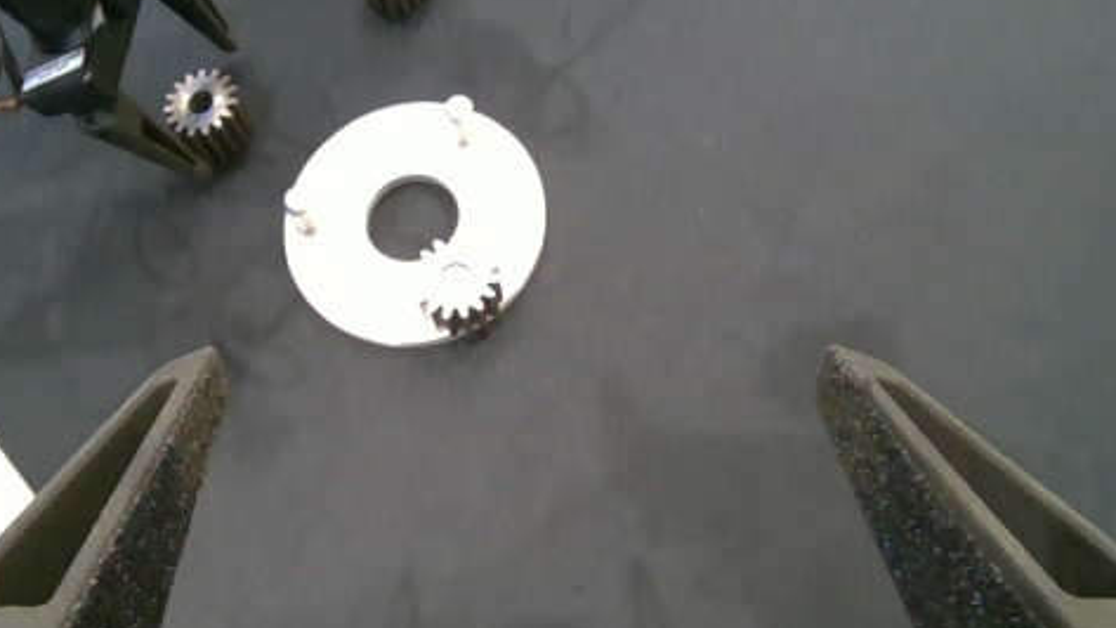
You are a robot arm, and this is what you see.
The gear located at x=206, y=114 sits 406 millimeters from the camera.
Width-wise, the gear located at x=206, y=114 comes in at 48 millimeters.
